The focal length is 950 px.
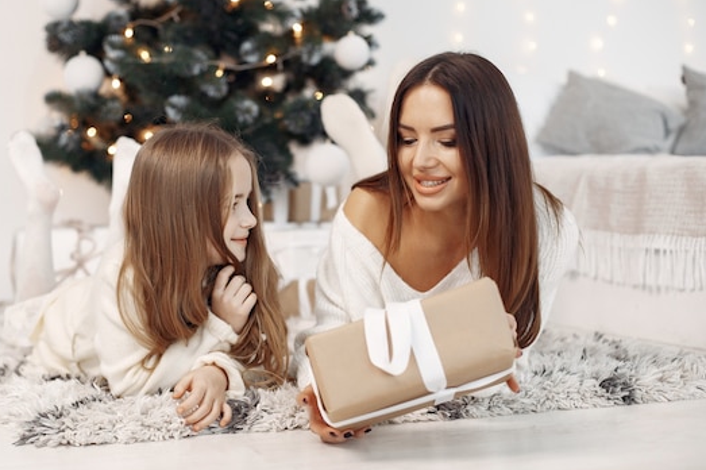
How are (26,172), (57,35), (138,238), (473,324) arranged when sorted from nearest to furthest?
(473,324)
(138,238)
(26,172)
(57,35)

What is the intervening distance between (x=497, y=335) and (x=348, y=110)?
1.29 metres

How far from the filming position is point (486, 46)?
3795 mm

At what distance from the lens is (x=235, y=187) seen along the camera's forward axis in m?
1.57

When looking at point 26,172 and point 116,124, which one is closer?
point 26,172

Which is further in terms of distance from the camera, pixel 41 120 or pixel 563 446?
pixel 41 120

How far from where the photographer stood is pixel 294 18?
2.95 m

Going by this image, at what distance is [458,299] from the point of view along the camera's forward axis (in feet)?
4.06

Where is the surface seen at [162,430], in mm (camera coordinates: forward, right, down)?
(1392, -280, 286)

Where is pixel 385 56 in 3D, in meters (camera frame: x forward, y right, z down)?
(3.63, 0.12, -0.68)

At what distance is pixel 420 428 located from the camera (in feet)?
4.69

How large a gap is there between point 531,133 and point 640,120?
337 millimetres

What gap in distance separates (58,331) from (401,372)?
2.82 ft

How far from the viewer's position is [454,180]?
1.41 metres

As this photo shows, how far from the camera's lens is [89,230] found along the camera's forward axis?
112 inches

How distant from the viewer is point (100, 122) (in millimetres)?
2873

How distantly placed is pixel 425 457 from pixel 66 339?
0.82 metres

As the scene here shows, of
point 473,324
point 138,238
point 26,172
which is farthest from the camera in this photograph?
point 26,172

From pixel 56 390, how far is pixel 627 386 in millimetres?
975

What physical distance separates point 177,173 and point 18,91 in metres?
1.90

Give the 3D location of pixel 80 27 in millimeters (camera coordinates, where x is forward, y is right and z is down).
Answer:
(2850, -825, -627)

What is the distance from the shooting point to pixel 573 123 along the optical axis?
3.03 meters
